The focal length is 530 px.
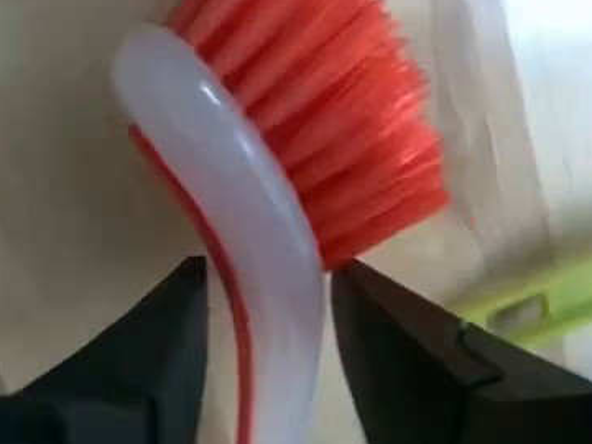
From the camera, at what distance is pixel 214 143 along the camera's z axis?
8.6 cm

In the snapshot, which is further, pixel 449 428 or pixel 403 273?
pixel 403 273

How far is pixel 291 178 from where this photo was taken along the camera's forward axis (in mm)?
96

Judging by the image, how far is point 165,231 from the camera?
111 mm

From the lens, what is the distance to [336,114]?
0.094 m

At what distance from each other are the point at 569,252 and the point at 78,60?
0.456 ft

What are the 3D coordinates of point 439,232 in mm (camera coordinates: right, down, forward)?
(36, 2, 140)

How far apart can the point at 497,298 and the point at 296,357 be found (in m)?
0.069

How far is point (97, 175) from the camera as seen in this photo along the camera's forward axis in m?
0.103

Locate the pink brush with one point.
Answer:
(267, 214)

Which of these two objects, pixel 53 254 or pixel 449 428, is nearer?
pixel 449 428

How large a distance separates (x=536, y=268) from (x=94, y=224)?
118 millimetres

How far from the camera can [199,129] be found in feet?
0.279

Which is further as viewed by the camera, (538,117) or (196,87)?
(538,117)

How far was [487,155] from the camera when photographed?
143 mm

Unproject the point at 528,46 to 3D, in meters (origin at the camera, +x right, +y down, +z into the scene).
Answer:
(0.059, -0.045, 0.143)

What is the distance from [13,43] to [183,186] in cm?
4.4

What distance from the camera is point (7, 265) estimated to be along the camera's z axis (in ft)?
0.326
